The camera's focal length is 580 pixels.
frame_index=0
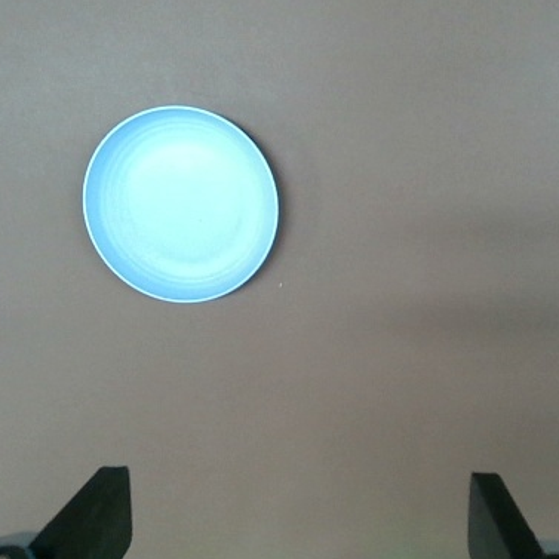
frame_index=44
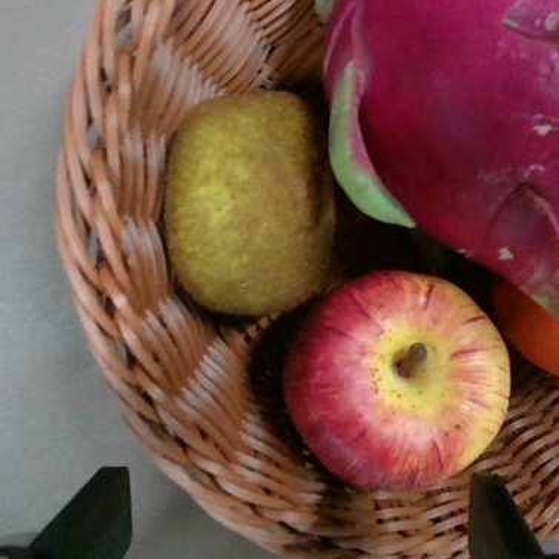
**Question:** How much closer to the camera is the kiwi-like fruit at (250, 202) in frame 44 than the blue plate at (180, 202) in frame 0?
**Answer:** 44.3 cm

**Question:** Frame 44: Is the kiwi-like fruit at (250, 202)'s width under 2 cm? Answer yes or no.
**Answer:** no

